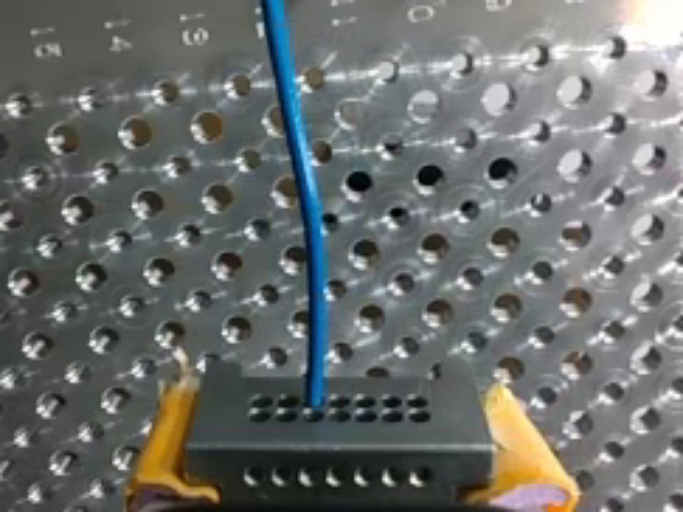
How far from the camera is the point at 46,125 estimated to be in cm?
23.4

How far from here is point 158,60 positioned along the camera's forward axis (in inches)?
9.02

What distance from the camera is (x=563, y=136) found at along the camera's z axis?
0.769 ft

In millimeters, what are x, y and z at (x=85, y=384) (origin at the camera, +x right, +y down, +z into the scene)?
(-78, 39, 256)

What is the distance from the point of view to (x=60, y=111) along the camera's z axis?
233mm

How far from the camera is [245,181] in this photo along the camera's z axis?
23.8cm

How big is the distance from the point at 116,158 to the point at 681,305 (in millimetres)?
167

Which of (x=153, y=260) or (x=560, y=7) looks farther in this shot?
(x=153, y=260)

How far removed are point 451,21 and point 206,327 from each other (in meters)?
0.11

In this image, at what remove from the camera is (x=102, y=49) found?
8.99 inches

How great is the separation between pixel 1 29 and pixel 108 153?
0.04 metres

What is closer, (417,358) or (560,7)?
(560,7)

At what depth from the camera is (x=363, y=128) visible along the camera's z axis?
0.768 ft

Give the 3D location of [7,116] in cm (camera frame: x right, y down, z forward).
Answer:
(-9.2, -3.8, 23.3)

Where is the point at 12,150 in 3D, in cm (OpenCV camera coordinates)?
(-9.1, -2.9, 23.6)

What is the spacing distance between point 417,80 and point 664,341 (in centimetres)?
10.6

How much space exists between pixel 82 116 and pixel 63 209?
0.089ft

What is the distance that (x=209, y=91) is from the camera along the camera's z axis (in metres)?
0.23

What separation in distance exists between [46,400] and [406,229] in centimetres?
12.3

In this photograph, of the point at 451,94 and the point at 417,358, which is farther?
the point at 417,358

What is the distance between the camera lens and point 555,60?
0.23 m
